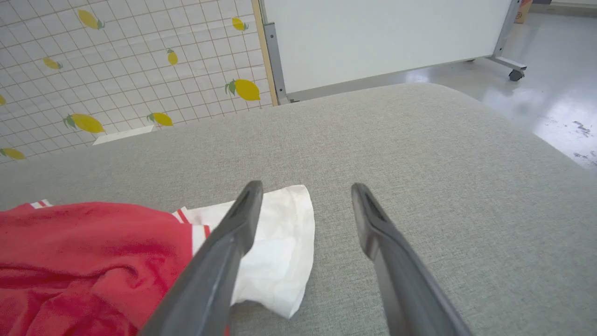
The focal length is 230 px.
In the comparison between point x=517, y=275 and point x=107, y=97, the closer to the camera is point x=517, y=275.
Compared with point x=520, y=297, point x=413, y=33 is farther from the lens by 87.5 centimeters.
The photo places point x=532, y=69 at a depth of 114.2 centimeters.
Between point x=60, y=60 and point x=44, y=219, the greater distance from the camera belongs to point x=60, y=60.
The estimated distance from point x=532, y=69 to point x=413, y=33 is 71.6 centimeters.
